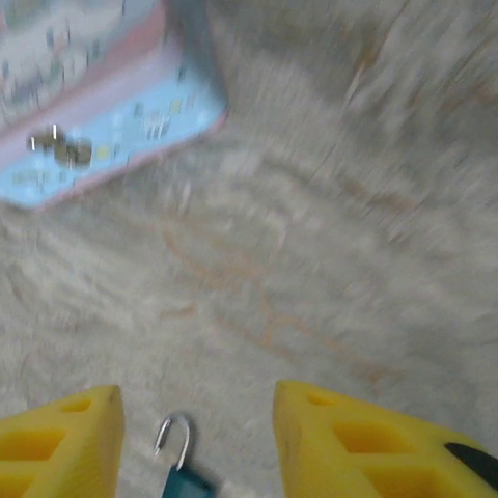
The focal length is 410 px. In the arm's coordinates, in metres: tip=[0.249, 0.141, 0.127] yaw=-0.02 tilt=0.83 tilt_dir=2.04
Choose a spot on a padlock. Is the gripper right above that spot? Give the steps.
Padlock: pixel (185, 479)
Where the gripper would land: (309, 377)
Error right in the picture ≈ -0.064 m
Error up in the picture ≈ -0.049 m
Picture right, in the arm's axes = (cos(yaw), sin(yaw)) = (cos(-0.02), sin(-0.02)) = (1.000, -0.020)
Picture up, in the arm's axes = (-sin(yaw), cos(yaw)) = (0.020, 1.000)
Move = error right * picture right + error up * picture up = -0.064 * (1.000, -0.020) + (-0.049) * (0.020, 1.000) = (-0.065, -0.048) m
Goal = tip + move = (0.249, 0.141) + (-0.065, -0.048) = (0.184, 0.093) m
Length of the move = sqrt((-0.065)^2 + (-0.048)^2) = 0.081 m
Lined up (within 0.02 m)? 0.081 >= 0.02, so no
